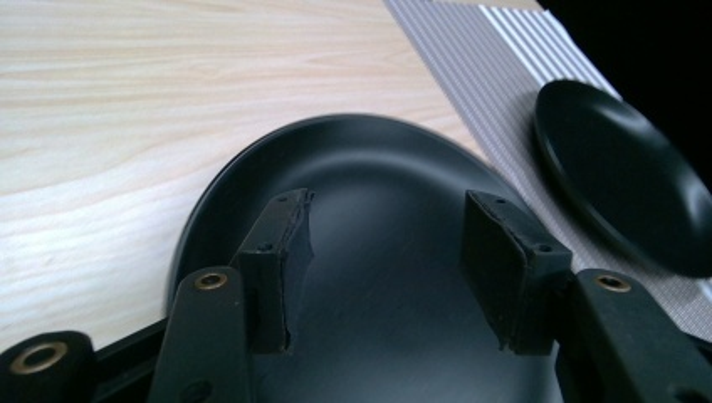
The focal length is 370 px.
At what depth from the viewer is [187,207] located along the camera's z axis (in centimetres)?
18.7

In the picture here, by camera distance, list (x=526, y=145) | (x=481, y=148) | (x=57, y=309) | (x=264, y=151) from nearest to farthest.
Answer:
(x=57, y=309)
(x=264, y=151)
(x=481, y=148)
(x=526, y=145)

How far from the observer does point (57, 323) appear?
0.144m

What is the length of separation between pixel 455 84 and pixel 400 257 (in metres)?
0.202

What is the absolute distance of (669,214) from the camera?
0.351 metres

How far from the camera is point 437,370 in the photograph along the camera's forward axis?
18.2 cm

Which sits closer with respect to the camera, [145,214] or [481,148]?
[145,214]

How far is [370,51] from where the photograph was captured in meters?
0.315

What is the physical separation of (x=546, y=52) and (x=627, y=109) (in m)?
0.119

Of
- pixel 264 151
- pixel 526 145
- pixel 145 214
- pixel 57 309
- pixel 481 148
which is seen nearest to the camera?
pixel 57 309

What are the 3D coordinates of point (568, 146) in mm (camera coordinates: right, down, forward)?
(206, -53, 352)

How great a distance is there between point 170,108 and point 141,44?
0.055 m

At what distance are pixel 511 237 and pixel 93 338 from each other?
16.2 centimetres

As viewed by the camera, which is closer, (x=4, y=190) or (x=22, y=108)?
(x=4, y=190)

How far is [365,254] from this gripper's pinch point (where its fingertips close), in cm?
9.1

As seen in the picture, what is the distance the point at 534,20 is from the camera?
1.603ft

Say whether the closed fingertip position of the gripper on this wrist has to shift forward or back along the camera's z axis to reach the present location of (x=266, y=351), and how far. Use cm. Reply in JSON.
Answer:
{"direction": "back", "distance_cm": 3.4}

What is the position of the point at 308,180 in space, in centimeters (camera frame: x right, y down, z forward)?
(-2.7, -1.2, 20.8)

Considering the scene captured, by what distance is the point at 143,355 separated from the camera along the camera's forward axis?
0.066 metres

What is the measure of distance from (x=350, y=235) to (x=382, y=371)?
0.071 metres

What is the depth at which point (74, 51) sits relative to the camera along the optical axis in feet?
0.685

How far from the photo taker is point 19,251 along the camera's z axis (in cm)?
15.1

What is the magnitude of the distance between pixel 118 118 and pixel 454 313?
0.213 meters

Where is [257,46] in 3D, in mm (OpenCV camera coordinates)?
(-72, -115, 267)

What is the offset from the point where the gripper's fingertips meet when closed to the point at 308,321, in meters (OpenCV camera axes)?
(-0.033, 0.050, 0.060)

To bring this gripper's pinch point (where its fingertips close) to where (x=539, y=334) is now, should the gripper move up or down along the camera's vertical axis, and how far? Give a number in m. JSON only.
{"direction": "down", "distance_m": 0.021}

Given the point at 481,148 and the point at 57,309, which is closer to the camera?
the point at 57,309
